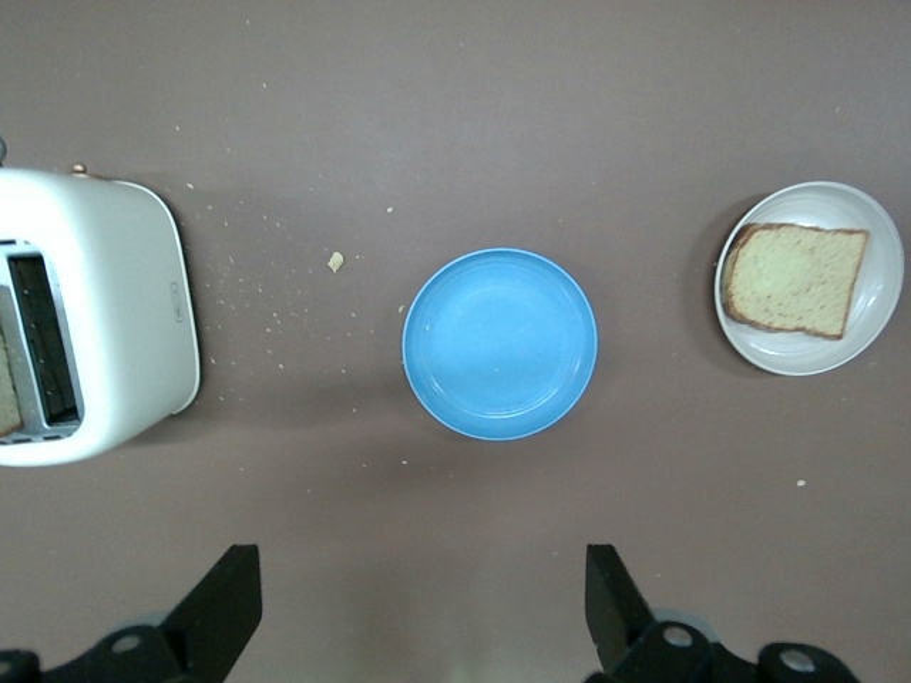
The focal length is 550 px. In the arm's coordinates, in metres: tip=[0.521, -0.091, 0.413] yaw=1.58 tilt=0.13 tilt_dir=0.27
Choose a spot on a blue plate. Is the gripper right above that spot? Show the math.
Blue plate: pixel (501, 333)
Where the gripper would land: (436, 323)
Gap right in the picture ~ 0.068 m
Gap up in the picture ~ -0.013 m
Picture right, in the arm's axes = (cos(yaw), sin(yaw)) = (cos(1.58), sin(1.58)) = (-0.009, 1.000)
Picture up, in the arm's axes = (-sin(yaw), cos(yaw)) = (-1.000, -0.009)
Move = gap right * picture right + gap up * picture up = 0.068 * (-0.009, 1.000) + (-0.013) * (-1.000, -0.009) = (0.012, 0.068) m
New position = tip + move = (0.521, -0.091) + (0.012, 0.068) = (0.533, -0.023) m
Distance to move = sqrt(0.012**2 + 0.068**2) = 0.069 m
Lined up (within 0.02 m)? 0.069 >= 0.02, so no
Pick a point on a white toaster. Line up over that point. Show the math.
White toaster: pixel (96, 313)
Where the gripper would land: (436, 323)
Gap right in the picture ~ -0.250 m
Gap up in the picture ~ 0.041 m
Picture right, in the arm's axes = (cos(yaw), sin(yaw)) = (cos(1.58), sin(1.58)) = (-0.009, 1.000)
Picture up, in the arm's axes = (-sin(yaw), cos(yaw)) = (-1.000, -0.009)
Move = gap right * picture right + gap up * picture up = -0.250 * (-0.009, 1.000) + 0.041 * (-1.000, -0.009) = (-0.039, -0.250) m
New position = tip + move = (0.521, -0.091) + (-0.039, -0.250) = (0.482, -0.341) m
Distance to move = sqrt((-0.039)**2 + (-0.250)**2) = 0.253 m
Lined up before moving (within 0.02 m)? 0.253 >= 0.02, so no
